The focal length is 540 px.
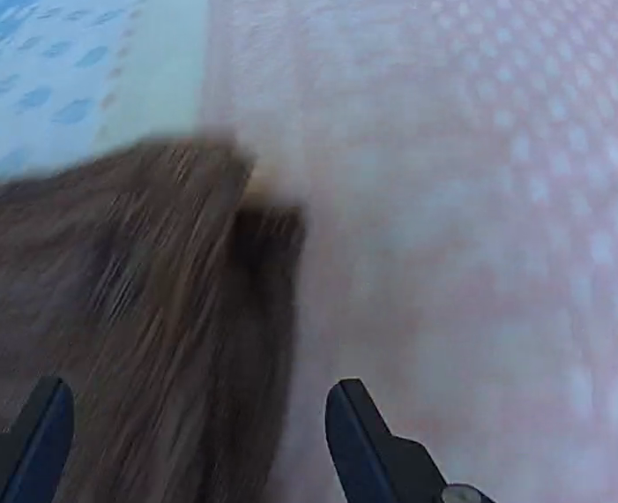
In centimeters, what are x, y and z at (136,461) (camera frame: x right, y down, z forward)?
(-5.0, 6.3, 14.7)

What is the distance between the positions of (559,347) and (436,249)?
2.37 inches

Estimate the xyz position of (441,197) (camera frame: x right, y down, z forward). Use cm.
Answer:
(5.5, -2.2, 21.7)

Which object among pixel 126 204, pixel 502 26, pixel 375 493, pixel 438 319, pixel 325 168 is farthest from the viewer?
pixel 502 26

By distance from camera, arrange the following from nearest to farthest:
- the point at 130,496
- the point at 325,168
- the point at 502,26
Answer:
the point at 130,496
the point at 325,168
the point at 502,26

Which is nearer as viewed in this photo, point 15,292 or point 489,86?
point 15,292

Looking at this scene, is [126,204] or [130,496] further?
[126,204]

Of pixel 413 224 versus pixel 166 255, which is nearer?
pixel 166 255

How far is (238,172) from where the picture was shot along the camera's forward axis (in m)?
0.21

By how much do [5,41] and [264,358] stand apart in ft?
1.56

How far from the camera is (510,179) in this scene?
215 millimetres

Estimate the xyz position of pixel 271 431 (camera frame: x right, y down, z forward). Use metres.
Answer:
(-0.011, 0.058, 0.169)

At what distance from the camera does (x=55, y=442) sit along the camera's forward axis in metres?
0.09

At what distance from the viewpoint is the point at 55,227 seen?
0.21m

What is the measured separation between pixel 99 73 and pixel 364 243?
0.843ft

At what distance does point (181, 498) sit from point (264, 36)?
0.938ft

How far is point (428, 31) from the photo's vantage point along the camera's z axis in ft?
0.97

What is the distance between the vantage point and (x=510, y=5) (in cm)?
29.9

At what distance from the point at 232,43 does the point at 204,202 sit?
18.3 cm

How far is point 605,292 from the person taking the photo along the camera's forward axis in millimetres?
174

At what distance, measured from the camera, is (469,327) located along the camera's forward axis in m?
0.18

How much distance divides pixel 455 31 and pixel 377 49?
49 millimetres

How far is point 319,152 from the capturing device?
251 mm
